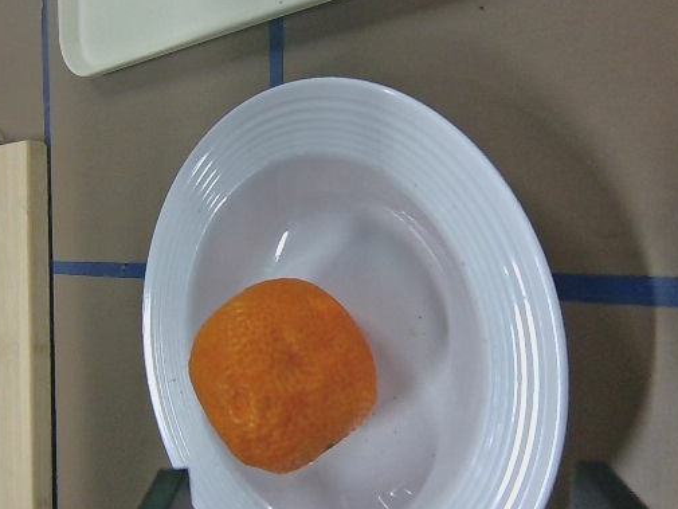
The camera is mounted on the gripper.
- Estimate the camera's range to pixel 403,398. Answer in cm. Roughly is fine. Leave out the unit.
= 26
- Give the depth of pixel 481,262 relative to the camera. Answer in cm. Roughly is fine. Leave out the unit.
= 21
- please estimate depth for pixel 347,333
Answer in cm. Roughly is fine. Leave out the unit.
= 24
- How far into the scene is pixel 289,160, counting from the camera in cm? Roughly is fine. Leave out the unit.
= 27
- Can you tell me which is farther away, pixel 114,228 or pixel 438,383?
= pixel 114,228
